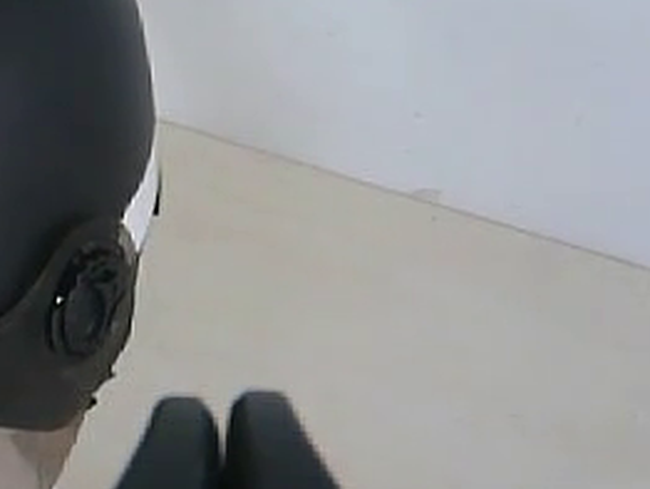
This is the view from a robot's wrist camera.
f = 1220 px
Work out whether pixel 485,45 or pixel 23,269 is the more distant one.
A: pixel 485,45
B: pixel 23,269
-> A
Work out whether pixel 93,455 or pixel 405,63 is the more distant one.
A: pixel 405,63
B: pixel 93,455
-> A
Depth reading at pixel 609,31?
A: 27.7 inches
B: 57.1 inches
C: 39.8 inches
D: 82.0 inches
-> A
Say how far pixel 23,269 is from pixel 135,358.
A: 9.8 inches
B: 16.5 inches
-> B
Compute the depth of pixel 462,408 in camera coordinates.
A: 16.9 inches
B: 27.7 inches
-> B
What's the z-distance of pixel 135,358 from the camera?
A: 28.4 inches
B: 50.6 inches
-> A
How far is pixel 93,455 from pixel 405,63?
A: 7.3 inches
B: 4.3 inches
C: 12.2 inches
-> C
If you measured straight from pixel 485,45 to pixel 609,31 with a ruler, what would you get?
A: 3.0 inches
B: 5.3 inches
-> A
